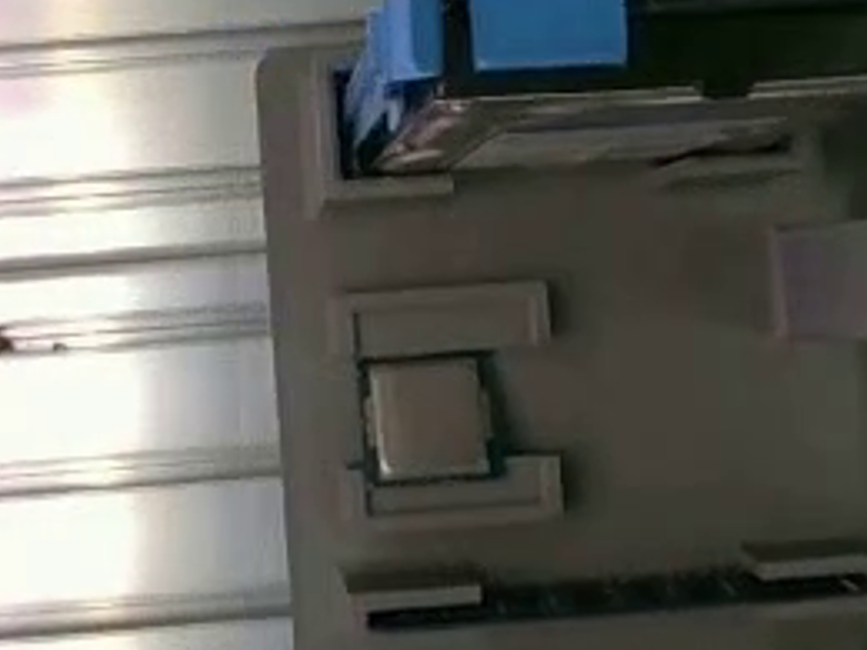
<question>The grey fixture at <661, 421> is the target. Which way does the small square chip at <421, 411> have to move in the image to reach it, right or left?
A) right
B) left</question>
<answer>A</answer>
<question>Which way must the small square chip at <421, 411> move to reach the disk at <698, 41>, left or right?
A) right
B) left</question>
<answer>A</answer>
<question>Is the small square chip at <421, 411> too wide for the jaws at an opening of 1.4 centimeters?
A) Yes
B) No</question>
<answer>A</answer>
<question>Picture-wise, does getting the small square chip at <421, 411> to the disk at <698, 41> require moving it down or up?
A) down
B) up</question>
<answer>B</answer>
